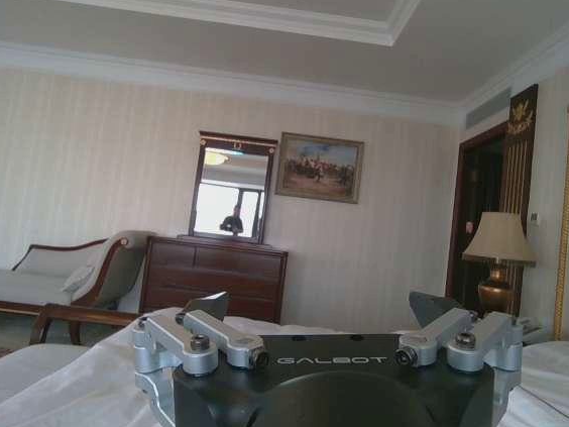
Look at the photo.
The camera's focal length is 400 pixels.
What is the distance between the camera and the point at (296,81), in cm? roughly 373.0 cm
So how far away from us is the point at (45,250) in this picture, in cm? roughly 358.1 cm
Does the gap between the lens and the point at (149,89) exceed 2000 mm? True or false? true
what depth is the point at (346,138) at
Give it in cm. roughly 377.8 cm
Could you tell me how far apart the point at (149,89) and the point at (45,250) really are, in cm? roughly 173.1 cm
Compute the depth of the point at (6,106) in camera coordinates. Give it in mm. roughly 3707 mm
